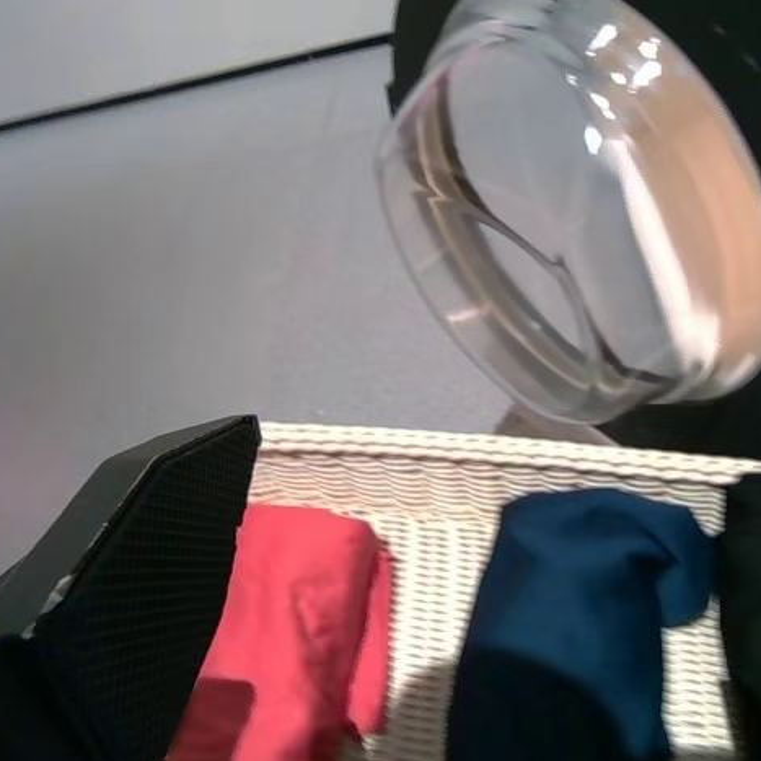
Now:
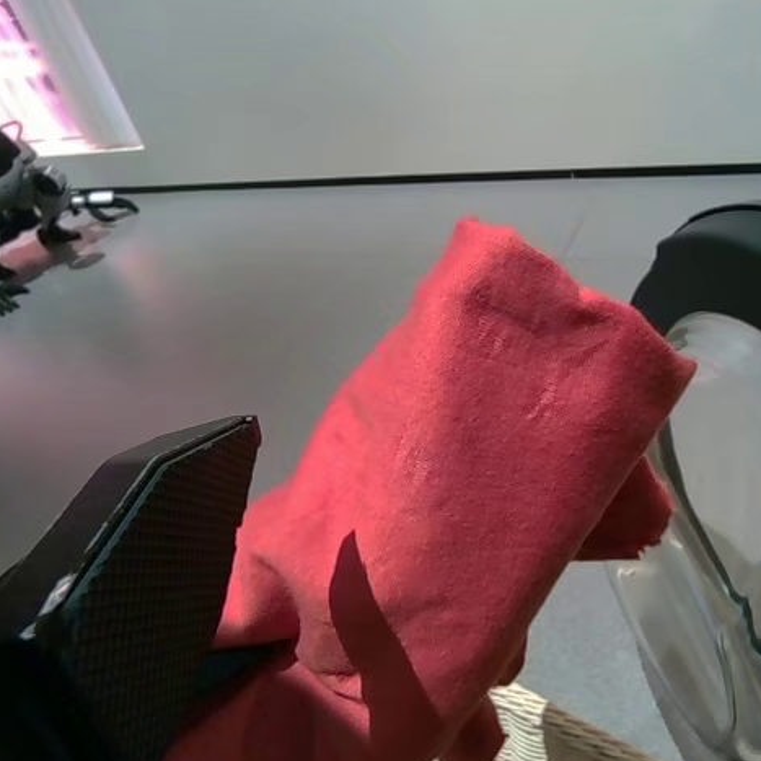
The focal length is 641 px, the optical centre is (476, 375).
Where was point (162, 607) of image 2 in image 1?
on the gripper
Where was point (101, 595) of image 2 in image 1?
on the gripper
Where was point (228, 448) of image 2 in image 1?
on the gripper
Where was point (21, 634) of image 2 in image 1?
on the gripper
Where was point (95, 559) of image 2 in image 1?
on the gripper
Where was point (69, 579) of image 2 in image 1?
on the gripper
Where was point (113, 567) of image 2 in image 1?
on the gripper
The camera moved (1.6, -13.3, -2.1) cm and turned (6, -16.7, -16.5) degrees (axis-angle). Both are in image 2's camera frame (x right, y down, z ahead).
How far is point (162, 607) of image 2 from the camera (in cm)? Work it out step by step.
In image 1: it moves with the camera, so can't triangulate
Depth by eye ≈ 7.3 cm
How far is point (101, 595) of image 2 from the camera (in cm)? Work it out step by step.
In image 1: it moves with the camera, so can't triangulate
Depth by eye ≈ 6.3 cm
